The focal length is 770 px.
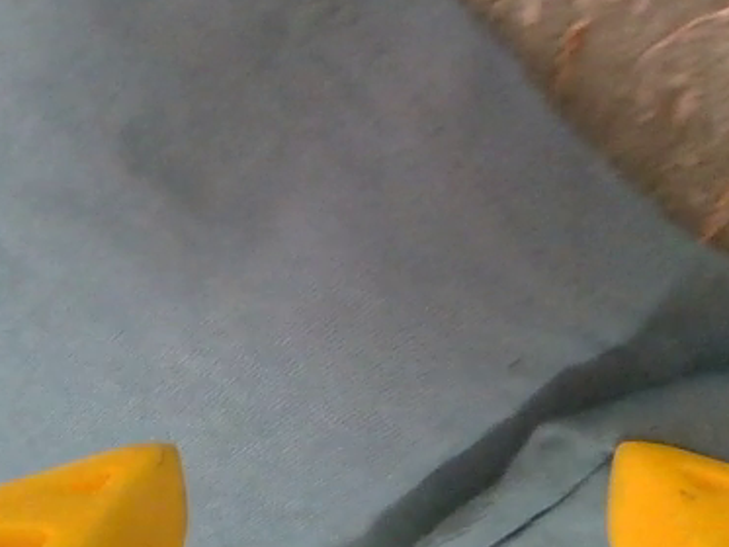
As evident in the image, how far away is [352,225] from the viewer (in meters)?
0.105

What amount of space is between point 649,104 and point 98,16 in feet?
0.246

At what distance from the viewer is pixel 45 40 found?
110mm

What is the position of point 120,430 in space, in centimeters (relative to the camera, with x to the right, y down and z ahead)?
(-4.4, 2.8, 14.2)

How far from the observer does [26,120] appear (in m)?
0.118

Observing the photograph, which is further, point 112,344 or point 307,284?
point 112,344

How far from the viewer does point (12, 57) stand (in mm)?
114

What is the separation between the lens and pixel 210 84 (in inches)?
4.08

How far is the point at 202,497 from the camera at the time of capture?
14.2 centimetres

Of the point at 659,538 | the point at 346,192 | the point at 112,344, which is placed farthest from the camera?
the point at 112,344

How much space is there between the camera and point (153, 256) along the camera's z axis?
0.397ft

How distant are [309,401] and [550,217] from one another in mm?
50

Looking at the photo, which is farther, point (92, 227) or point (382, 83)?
point (92, 227)

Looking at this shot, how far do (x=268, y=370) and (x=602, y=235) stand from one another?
57 millimetres

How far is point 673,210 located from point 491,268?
0.95 inches

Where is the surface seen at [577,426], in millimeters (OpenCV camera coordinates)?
(28, 20, 103)

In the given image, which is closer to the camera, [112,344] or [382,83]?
[382,83]

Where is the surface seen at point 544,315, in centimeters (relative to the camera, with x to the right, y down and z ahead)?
(2.4, 0.5, 10.1)

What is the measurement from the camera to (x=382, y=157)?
3.91 inches

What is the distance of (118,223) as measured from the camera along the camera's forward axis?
0.121m

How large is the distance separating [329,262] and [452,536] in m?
0.046

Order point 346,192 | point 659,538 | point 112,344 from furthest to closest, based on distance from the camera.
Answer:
point 112,344 → point 346,192 → point 659,538
